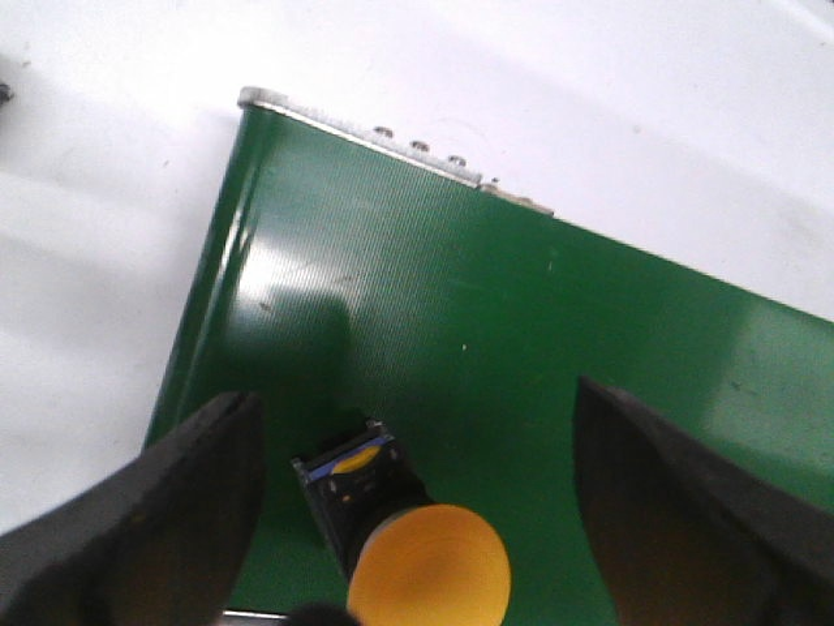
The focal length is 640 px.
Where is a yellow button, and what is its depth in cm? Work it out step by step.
Location: (435, 567)
Edges: (357, 565), (508, 565)
Size in the image = 508 − 357 = 151 px
Actual size ≈ 3.8 cm
Depth = focal length × actual size / size in the image = 640 × 3.8 / 151 = 16.1 cm
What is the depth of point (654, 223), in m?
0.329
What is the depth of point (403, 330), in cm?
21.4
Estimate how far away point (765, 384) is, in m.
0.272
